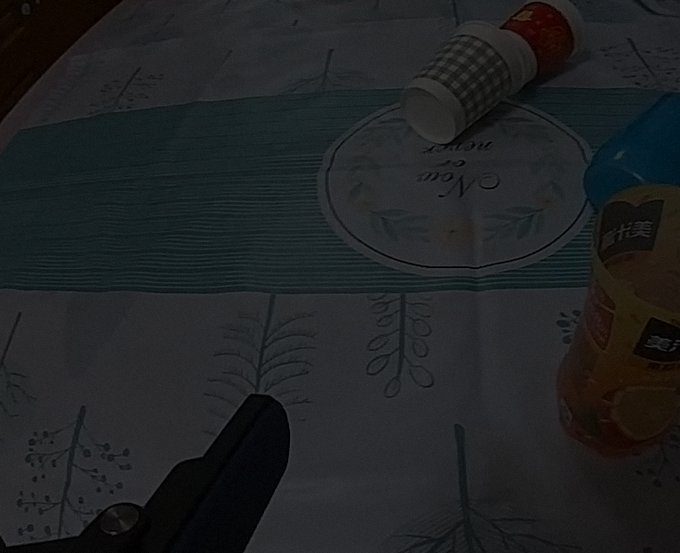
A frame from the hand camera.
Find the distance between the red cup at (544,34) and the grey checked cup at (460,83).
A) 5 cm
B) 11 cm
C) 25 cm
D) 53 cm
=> B
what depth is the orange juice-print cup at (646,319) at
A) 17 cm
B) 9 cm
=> A
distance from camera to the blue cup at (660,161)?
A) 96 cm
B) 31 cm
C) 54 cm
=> B
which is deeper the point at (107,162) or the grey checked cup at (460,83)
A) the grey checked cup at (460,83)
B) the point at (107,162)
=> B
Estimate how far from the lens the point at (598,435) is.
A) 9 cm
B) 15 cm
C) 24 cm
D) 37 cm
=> C
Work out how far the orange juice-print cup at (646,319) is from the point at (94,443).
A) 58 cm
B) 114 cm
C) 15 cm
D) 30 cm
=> D
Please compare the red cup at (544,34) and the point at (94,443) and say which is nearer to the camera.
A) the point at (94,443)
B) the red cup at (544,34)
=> A
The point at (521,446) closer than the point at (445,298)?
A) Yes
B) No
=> A
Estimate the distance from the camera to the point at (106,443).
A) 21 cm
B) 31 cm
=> B
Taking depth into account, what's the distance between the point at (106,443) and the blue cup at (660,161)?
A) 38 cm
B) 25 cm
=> A
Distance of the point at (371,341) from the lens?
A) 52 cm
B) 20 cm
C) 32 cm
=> C
